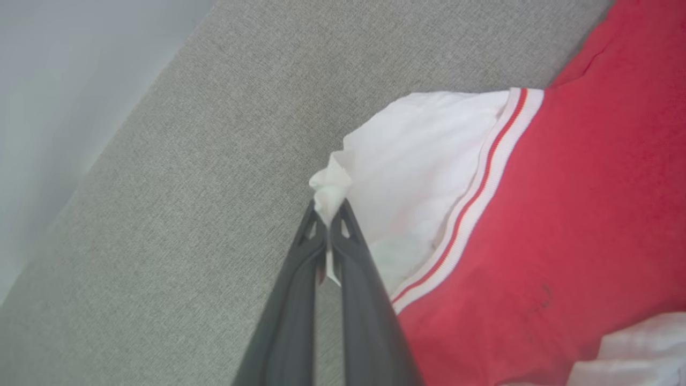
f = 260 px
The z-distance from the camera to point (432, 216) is 15.5cm.
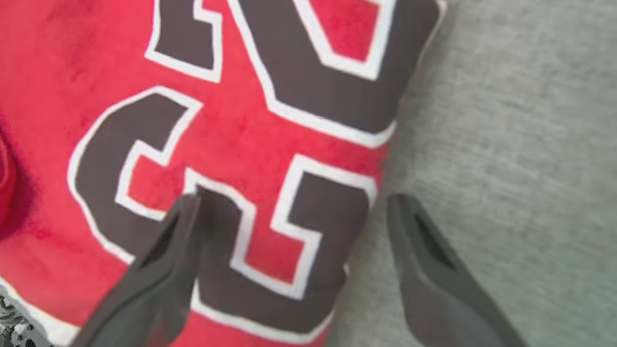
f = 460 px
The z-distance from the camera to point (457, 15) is 10.2cm.
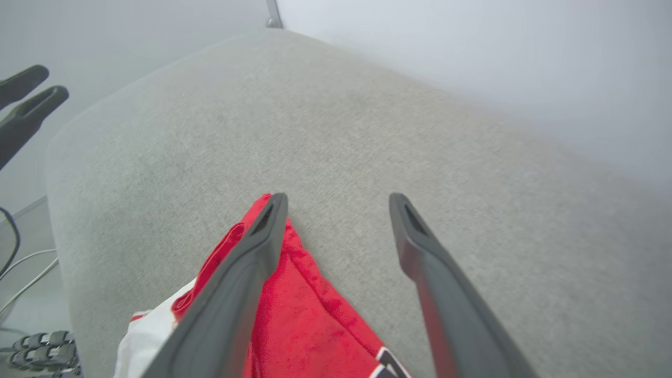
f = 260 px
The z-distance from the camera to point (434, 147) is 28.7cm.
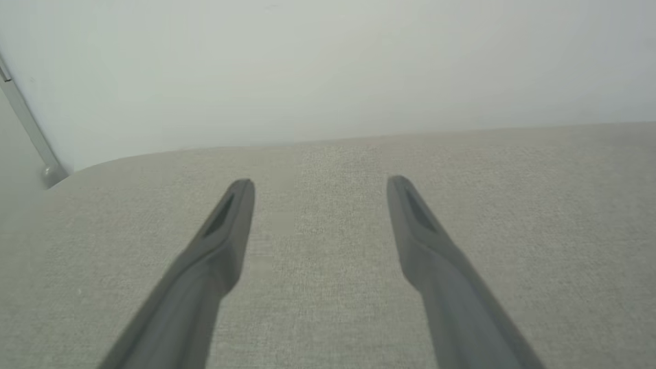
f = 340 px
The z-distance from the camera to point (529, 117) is 63.6cm.
